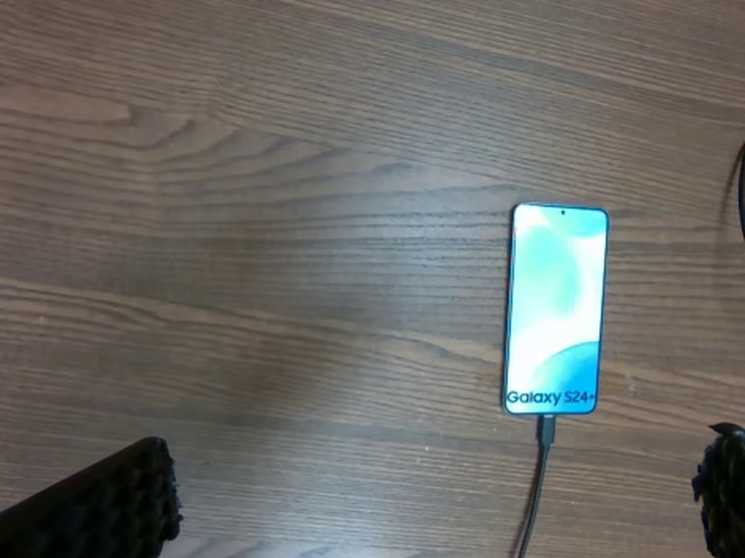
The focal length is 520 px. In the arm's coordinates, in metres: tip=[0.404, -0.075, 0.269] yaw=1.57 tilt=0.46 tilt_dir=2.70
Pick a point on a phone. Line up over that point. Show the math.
Phone: pixel (560, 231)
Spot straight below the gripper: (341, 317)
Offset right in the image ≈ 0.158 m
Offset up in the image ≈ 0.062 m
Image right, in the arm's axes = (cos(yaw), sin(yaw)) = (cos(1.57), sin(1.57)) = (0.001, 1.000)
Image up, in the arm's axes = (-sin(yaw), cos(yaw)) = (-1.000, 0.001)
Move = offset right × image right + offset up × image up = 0.158 × (0.001, 1.000) + 0.062 × (-1.000, 0.001) = (-0.062, 0.158) m
Target = tip + move = (0.404, -0.075) + (-0.062, 0.158) = (0.342, 0.083) m
Distance to move = √((-0.062)² + 0.158²) = 0.170 m
Lined up to begin with (within 0.02 m)? 0.170 ≥ 0.02, so no
